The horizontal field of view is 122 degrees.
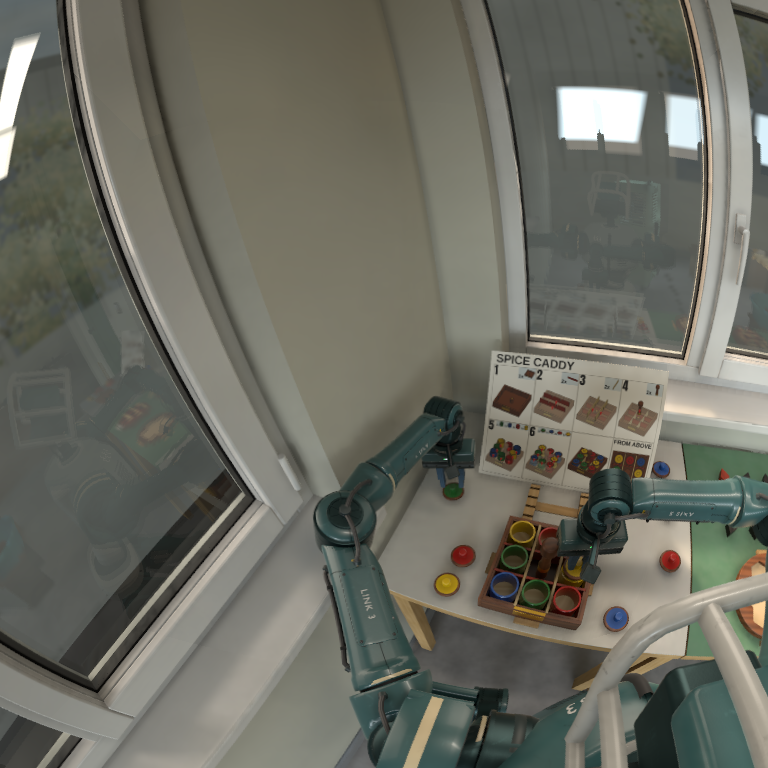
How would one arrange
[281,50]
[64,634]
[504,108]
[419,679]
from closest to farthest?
[419,679] → [281,50] → [504,108] → [64,634]

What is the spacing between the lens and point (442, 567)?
26.55 inches

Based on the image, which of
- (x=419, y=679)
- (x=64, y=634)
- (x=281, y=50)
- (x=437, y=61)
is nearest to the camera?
(x=419, y=679)

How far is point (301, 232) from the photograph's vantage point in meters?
0.445

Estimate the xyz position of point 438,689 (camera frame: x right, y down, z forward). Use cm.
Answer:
(6.7, 37.7, 32.9)

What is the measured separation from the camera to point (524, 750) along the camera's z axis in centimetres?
19.4

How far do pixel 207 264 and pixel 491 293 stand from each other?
0.638m

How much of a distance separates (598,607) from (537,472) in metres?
0.351

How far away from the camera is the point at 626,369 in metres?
0.659

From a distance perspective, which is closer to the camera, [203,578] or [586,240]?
[203,578]

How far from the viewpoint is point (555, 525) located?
0.645 meters

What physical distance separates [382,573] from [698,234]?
8.675 feet

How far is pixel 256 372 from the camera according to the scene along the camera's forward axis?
51.3 cm

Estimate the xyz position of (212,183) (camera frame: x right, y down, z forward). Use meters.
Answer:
(-0.195, -0.228, 0.335)

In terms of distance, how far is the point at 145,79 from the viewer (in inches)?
10.11

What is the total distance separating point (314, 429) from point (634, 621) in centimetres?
68.9

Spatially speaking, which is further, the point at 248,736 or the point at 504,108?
the point at 504,108

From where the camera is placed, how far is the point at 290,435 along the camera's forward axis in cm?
57.6

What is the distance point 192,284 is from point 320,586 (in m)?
0.481

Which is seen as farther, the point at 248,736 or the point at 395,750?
the point at 248,736

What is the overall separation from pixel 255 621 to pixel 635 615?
684mm

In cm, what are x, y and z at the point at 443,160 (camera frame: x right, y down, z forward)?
(13.0, -48.7, 67.6)

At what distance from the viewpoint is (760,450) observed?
0.615 meters
